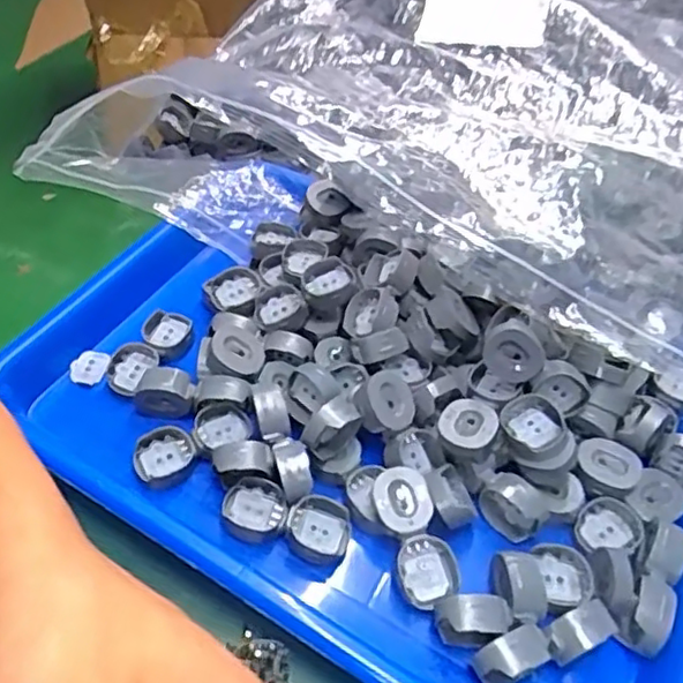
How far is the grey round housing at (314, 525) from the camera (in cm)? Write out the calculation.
Endpoints: (317, 494), (317, 564)
Actual size ~ 3.1 cm
Size in the image = 564 - 494 = 70 px
Focal length ~ 720 px
Depth = focal length * actual size / size in the image = 720 * 3.1 / 70 = 31.9 cm
